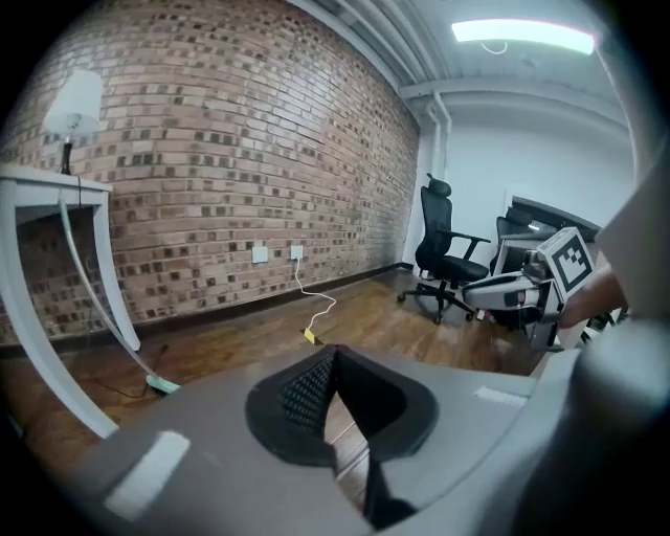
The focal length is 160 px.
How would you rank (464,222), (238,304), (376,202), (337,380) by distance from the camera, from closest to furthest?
(337,380) < (238,304) < (376,202) < (464,222)

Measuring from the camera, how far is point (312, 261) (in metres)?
1.18

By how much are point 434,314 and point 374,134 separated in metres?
1.74

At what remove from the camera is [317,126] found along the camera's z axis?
33.38 inches

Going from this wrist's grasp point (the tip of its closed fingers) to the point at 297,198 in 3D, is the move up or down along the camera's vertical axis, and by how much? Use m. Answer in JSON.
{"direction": "up", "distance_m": 0.491}

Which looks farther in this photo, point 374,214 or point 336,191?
point 374,214

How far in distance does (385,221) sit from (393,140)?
3.170ft

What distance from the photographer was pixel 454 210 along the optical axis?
1.80m

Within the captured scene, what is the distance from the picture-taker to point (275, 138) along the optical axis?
0.71 metres

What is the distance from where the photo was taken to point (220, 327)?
0.75m

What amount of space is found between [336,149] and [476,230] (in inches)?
80.54

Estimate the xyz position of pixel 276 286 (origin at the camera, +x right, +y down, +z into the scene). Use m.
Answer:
(-0.387, 0.129, 1.018)

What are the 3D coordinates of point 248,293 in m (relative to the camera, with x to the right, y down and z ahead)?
(-0.525, 0.163, 0.888)

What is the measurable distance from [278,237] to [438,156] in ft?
7.71

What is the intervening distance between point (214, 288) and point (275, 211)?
556mm

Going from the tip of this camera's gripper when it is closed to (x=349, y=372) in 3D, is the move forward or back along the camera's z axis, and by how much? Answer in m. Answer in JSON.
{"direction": "back", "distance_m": 0.024}

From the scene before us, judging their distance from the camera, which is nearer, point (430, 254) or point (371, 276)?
point (430, 254)

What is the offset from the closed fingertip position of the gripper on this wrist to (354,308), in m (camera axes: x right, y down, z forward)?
(0.141, 0.257, 1.047)

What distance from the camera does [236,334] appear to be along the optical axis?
0.73 metres

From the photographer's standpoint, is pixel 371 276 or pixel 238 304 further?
pixel 371 276

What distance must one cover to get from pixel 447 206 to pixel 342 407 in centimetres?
177.2

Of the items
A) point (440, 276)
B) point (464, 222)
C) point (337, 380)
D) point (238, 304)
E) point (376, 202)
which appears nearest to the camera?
point (337, 380)

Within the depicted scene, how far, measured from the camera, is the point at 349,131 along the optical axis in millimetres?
1032

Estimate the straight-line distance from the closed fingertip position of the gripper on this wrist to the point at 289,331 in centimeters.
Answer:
82.8

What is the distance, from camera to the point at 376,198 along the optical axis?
1.53 metres

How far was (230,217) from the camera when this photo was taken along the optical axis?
70.3 centimetres

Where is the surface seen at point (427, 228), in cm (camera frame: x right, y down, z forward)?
(77.1, -31.9, 117.8)
